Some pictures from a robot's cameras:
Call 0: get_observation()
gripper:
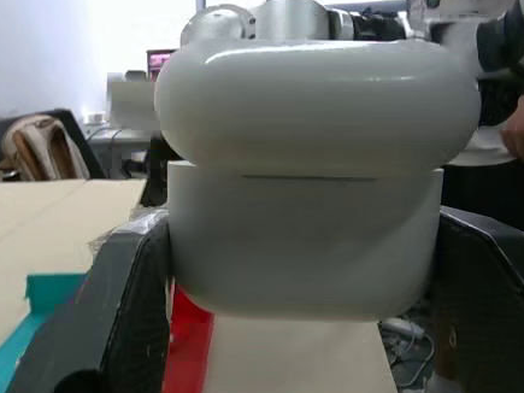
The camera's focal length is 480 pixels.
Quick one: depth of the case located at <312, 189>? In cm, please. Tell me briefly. Somewhere near 8.3 centimeters.
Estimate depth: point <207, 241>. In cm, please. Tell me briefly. 8.8 centimeters.
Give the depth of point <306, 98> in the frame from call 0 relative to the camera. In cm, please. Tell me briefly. 7.0 centimeters or so.
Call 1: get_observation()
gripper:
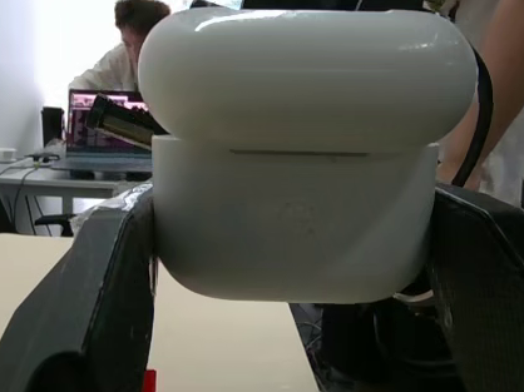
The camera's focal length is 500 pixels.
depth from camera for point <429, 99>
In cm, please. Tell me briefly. It's 7.4 centimeters away.
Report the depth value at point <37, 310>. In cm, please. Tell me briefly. I'd say 6.2 centimeters.
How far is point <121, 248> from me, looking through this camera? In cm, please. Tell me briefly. Maybe 7.3 centimeters.
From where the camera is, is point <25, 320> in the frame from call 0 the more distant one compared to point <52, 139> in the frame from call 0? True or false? false
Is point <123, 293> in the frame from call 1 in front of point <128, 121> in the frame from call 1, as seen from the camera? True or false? true
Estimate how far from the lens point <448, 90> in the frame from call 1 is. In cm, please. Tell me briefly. Depth: 7.4 centimeters.
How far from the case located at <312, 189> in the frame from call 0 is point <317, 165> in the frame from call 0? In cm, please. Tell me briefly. Just about 0.8 centimeters.
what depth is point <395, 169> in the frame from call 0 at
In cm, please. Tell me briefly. Roughly 7.7 centimeters.
